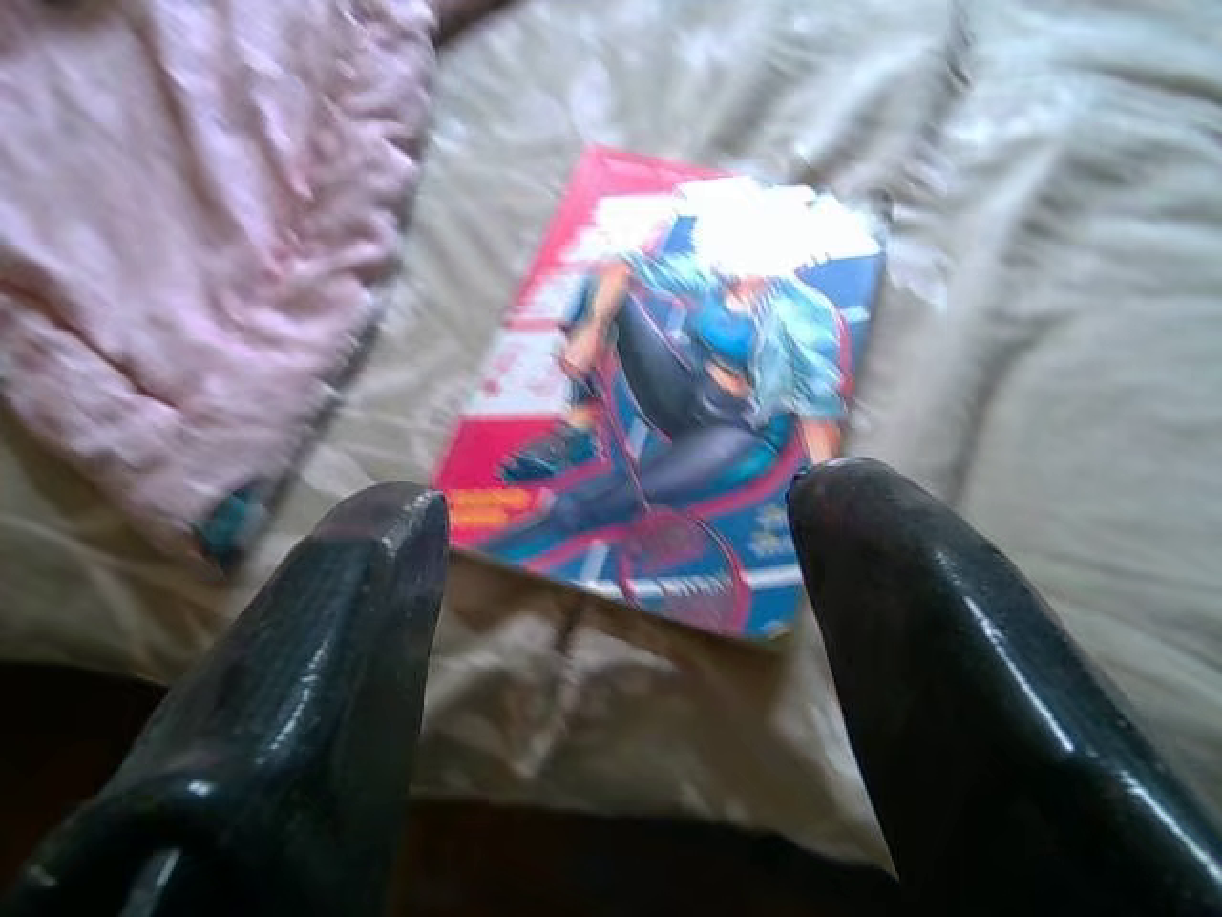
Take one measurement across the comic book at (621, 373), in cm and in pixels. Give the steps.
Actual size ≈ 14.8 cm
Edges: (496, 342), (838, 429)
Apparent size = √((838 - 496)² + (429 - 342)²) = 353 px
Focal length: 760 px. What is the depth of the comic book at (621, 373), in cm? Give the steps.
Depth = focal length × actual size / apparent size = 760 × 14.8 / 353 = 31.9 cm
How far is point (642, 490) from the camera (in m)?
0.30
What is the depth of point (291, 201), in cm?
35.4
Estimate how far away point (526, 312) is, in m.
0.34
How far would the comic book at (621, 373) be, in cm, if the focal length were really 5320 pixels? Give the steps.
Depth = focal length × actual size / apparent size = 5320 × 14.8 / 353 = 223.0 cm
